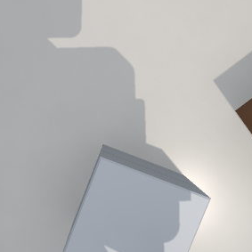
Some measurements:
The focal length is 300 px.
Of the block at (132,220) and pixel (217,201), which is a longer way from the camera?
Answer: Pixel (217,201).
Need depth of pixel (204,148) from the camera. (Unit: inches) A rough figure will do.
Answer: Roughly 6 in.
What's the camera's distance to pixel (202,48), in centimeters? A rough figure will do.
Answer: Roughly 16 cm.
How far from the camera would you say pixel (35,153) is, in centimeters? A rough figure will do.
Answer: Roughly 16 cm.
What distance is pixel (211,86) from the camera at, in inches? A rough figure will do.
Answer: Roughly 6 in.
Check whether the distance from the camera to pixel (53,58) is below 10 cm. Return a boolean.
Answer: False
